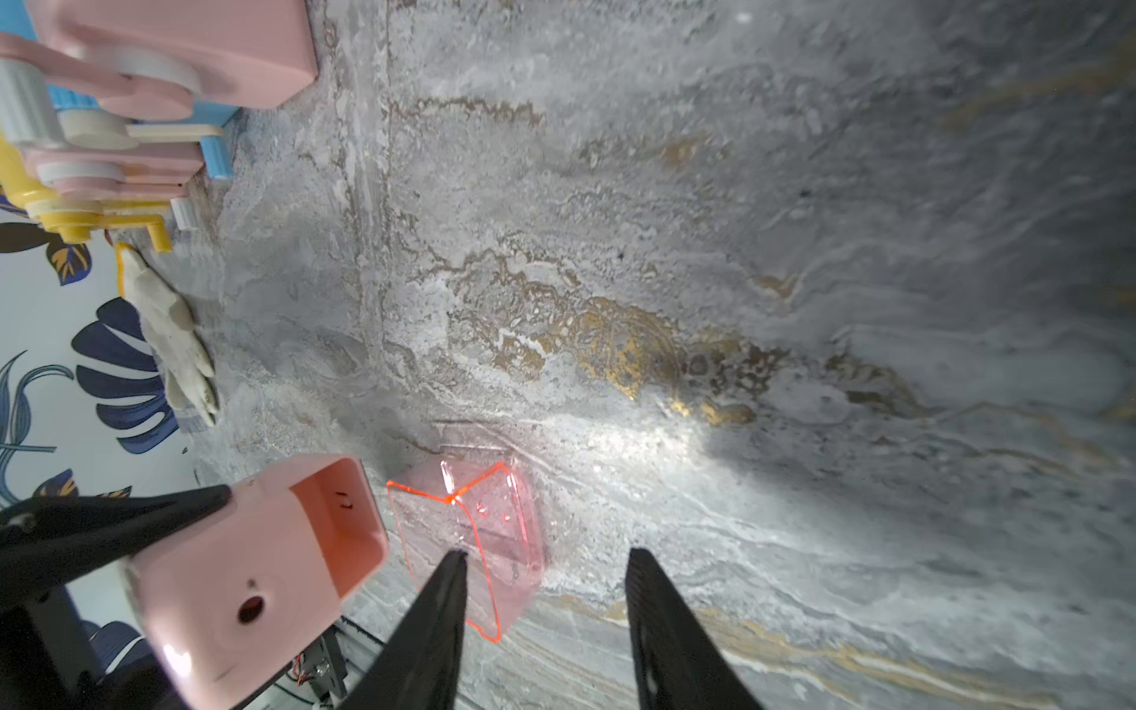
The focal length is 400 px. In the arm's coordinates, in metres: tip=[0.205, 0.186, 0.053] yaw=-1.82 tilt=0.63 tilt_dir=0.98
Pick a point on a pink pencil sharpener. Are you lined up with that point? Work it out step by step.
Pink pencil sharpener: at (242, 585)
Going straight down, the gripper lands at: (633, 478)
Offset right in the image ~ -0.110 m
Offset up in the image ~ -0.038 m
Image right, in the arm's axes = (cos(yaw), sin(yaw)) = (cos(-1.82), sin(-1.82)) = (-0.247, -0.969)
Image up, in the arm's axes = (-sin(yaw), cos(yaw)) = (0.969, -0.247)
Move = offset right * image right + offset up * image up = -0.110 * (-0.247, -0.969) + (-0.038) * (0.969, -0.247) = (-0.010, 0.116) m
New position = tip + move = (0.205, 0.186) + (-0.010, 0.116) = (0.195, 0.302) m
Distance to move = sqrt((-0.010)**2 + 0.116**2) = 0.116 m
Lined up (within 0.02 m)? 0.116 >= 0.02, so no
